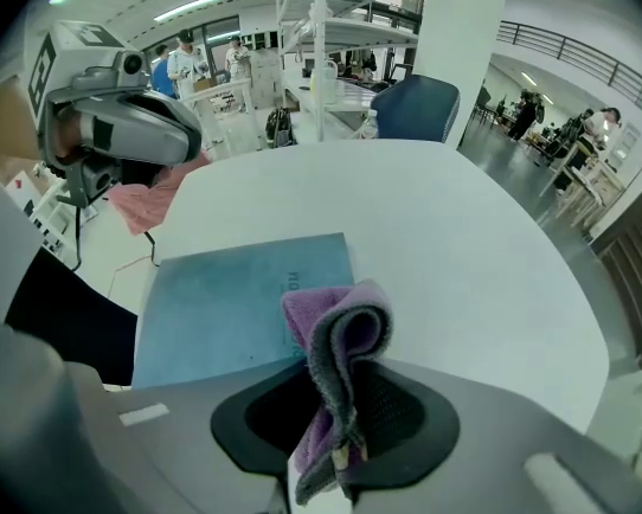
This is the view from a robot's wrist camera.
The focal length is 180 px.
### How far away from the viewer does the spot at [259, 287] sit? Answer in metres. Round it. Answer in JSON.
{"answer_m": 0.15}

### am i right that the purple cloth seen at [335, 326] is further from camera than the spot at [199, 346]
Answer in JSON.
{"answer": false}

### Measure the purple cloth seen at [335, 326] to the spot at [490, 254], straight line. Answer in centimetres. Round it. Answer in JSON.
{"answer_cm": 22}

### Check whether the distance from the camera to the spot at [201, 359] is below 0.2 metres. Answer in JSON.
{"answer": true}

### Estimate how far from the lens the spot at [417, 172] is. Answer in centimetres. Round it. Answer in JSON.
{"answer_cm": 27}

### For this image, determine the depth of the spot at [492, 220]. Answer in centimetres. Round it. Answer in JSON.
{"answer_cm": 20}

